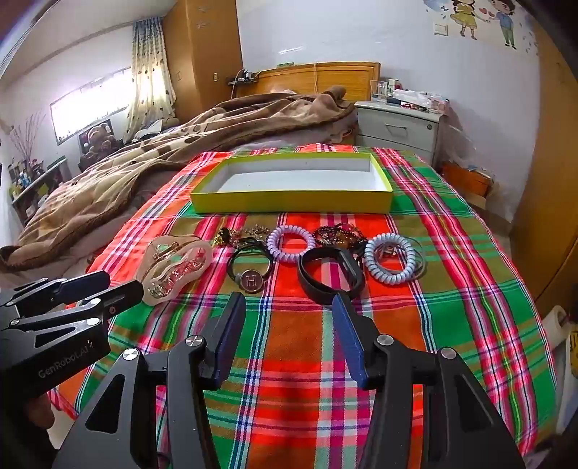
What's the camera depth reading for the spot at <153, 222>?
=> 30.4 cm
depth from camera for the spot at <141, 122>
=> 184.8 cm
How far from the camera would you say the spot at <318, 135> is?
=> 82.6 cm
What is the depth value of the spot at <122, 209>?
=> 47.9 cm
